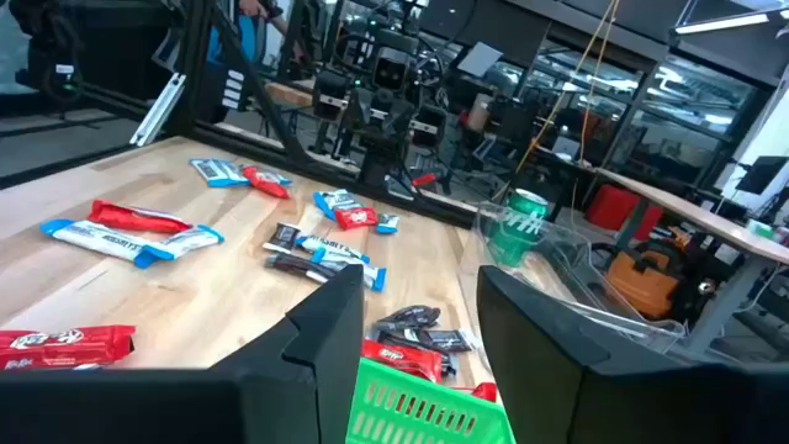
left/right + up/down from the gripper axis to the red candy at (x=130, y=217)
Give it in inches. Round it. Move 11 inches left and 3 inches down.
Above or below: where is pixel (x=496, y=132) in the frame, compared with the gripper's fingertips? In the frame, pixel (x=496, y=132) is above the gripper's fingertips.
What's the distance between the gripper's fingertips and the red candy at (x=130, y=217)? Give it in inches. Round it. Close to 16 inches.
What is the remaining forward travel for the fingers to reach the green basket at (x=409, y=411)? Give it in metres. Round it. Still 0.11 metres.
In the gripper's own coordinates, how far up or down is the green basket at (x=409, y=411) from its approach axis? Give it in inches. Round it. Move 6 inches down.
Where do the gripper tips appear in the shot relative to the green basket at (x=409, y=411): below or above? The gripper tips appear above the green basket at (x=409, y=411) in the shot.
